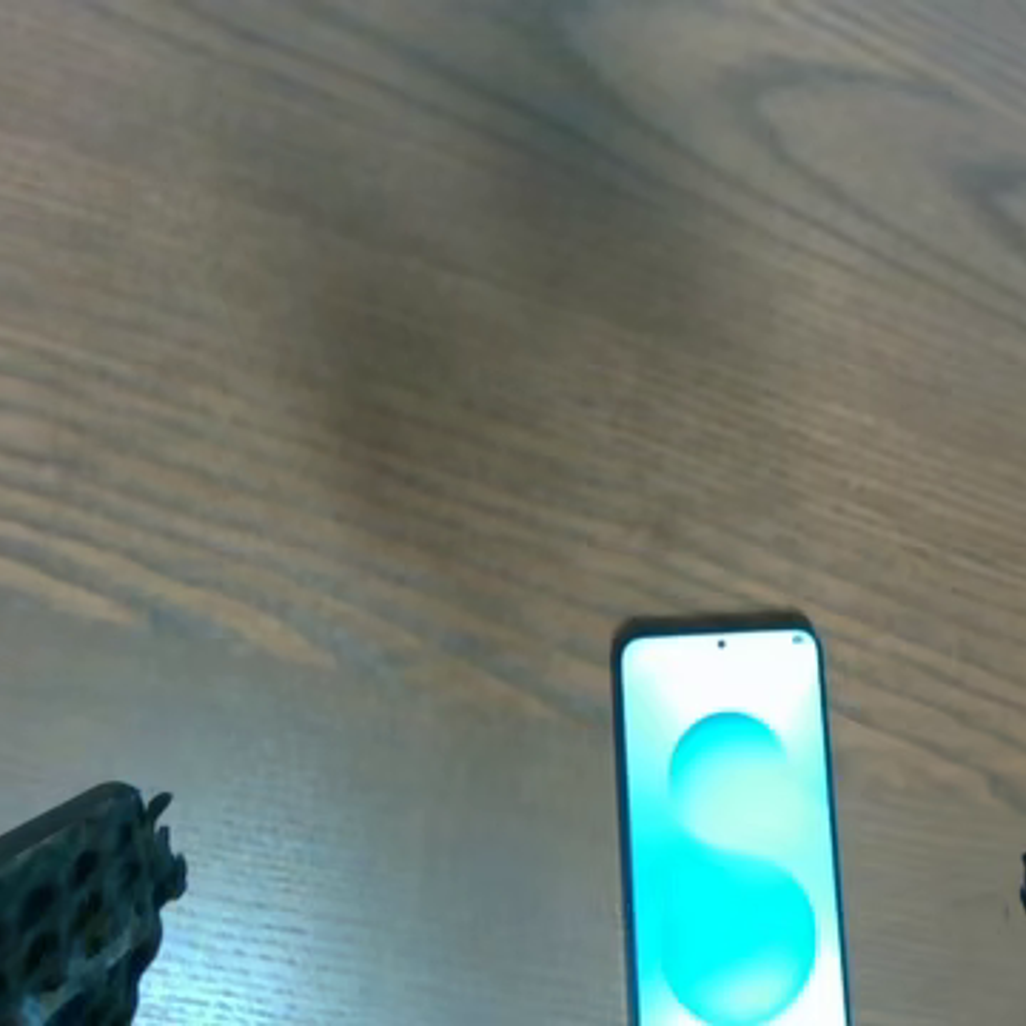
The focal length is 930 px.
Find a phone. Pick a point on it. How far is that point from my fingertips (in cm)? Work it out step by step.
Where the fingertips would meet: at (585, 842), depth ≈ 9.5 cm
Phone: at (731, 839), depth ≈ 30.8 cm
Ahead = object depth − fingertip depth = 30.8 − 9.5 = 21.3 cm
Right of the fingertips ≈ 4.6 cm
Down from the fingertips ≈ 7.5 cm
Total distance = √(ahead² + right² + down²) = √(21.3² + 4.6² + 7.5²) = 23.0 cm
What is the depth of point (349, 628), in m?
0.30
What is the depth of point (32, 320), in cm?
28.9
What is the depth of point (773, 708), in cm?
31.9
